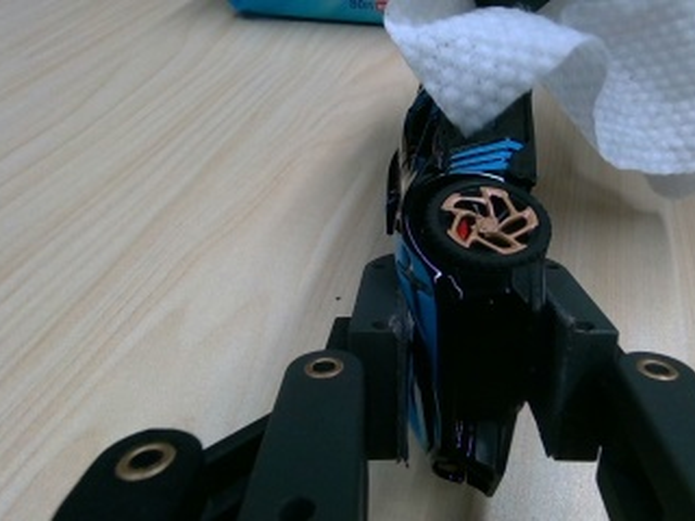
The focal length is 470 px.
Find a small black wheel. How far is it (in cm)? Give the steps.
Location: (487, 222)
Endpoints: (424, 224), (548, 224)
Apparent size = 548 - 424 = 124 px
Actual size ~ 1.9 cm
Distance from the camera = focal length * actual size / apparent size = 470 * 1.9 / 124 = 7.2 cm
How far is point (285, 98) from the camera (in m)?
0.225
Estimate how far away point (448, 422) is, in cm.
8.0
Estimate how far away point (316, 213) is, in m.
0.173
